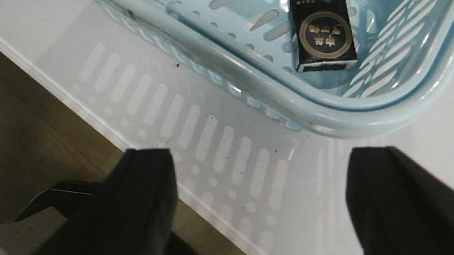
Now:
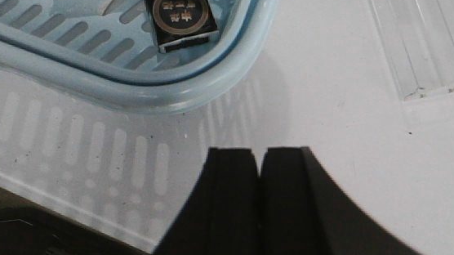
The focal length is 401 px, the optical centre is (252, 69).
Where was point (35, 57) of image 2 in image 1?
[244, 64]
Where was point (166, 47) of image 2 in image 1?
[305, 67]
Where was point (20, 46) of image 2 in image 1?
[233, 52]
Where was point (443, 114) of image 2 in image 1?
out of view
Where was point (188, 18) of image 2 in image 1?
[331, 44]
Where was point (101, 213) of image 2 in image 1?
[219, 212]
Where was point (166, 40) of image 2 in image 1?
[308, 61]
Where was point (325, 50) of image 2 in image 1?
out of view
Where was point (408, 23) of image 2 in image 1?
out of view
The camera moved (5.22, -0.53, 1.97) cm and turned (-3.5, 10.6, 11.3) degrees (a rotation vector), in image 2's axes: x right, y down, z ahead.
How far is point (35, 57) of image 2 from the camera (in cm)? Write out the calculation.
In image 1: (244, 64)
Lens distortion: small
Without the rotation = (244, 64) rotated by (3.5, -10.6, -11.3) degrees = (166, 48)
Disparity in x = 166 - 35 = 131 px
Pixels from centre = 166 - 252 = -86 px
Depth = (focal length * move right - pixels from centre * move ahead) / disparity = (401 * 5.22 - (-86) * 1.97) / 131 = (2093.22 - (-169.42)) / 131 = 2262.64 / 131 = 17.3 cm
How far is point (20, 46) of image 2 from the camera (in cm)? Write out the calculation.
In image 1: (233, 52)
Lens distortion: small
Without the rotation = (233, 52) rotated by (3.5, -10.6, -11.3) degrees = (152, 38)
Disparity in x = 152 - 20 = 132 px
Pixels from centre = 152 - 252 = -100 px
Depth = (focal length * move right - pixels from centre * move ahead) / disparity = (401 * 5.22 - (-100) * 1.97) / 132 = (2093.22 - (-197)) / 132 = 2290.22 / 132 = 17.4 cm
